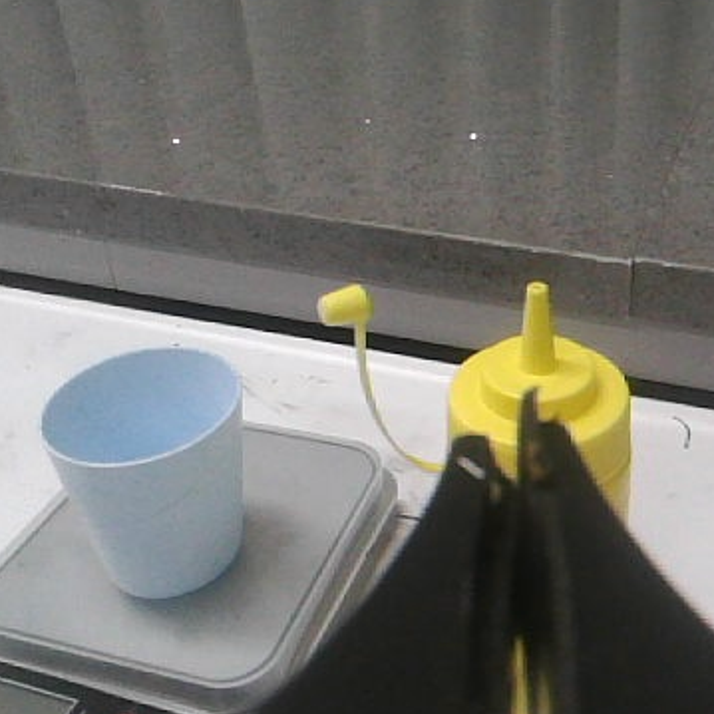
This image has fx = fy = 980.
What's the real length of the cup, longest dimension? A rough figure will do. 10cm
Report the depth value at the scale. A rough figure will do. 39cm
